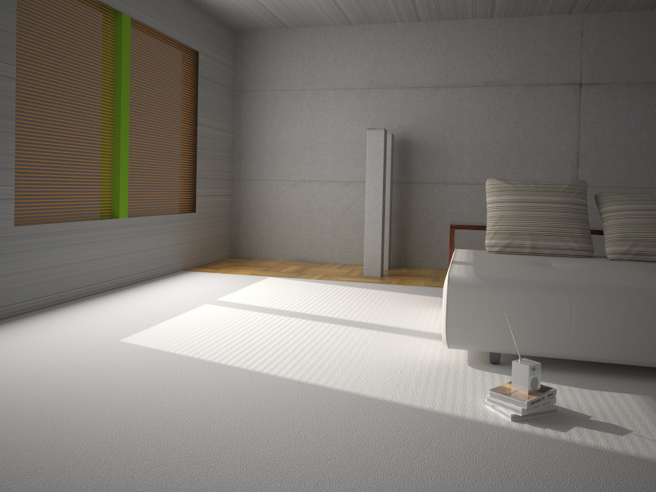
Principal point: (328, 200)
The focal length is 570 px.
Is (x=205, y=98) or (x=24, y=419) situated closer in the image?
(x=24, y=419)

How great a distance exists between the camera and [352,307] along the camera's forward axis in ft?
15.7

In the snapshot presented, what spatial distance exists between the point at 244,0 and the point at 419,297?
154 inches

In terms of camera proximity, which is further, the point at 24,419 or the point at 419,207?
the point at 419,207

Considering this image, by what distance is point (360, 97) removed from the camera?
7416 millimetres

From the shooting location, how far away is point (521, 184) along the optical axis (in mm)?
4612

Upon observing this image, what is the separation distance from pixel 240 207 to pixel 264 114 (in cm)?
132

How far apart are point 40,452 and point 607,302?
2765mm

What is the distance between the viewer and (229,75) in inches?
301

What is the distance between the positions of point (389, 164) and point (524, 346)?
404 centimetres

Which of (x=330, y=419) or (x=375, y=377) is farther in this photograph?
(x=375, y=377)

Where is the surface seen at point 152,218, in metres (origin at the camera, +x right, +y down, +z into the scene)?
(-1.83, 0.18, 5.92)

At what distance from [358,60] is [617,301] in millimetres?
5113

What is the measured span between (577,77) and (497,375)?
15.9 ft

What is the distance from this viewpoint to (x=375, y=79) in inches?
290

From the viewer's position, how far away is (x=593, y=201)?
674cm

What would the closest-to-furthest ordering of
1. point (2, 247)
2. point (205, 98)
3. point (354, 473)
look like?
point (354, 473) → point (2, 247) → point (205, 98)

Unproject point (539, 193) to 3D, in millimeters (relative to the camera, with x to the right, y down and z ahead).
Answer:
(1688, -60, 4514)

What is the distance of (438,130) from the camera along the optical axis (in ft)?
23.5

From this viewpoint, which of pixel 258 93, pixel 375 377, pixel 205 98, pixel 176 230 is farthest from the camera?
pixel 258 93

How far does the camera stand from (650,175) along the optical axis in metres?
6.58

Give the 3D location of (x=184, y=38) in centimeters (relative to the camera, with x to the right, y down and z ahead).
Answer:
(-163, -185, 646)

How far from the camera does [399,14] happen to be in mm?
6927
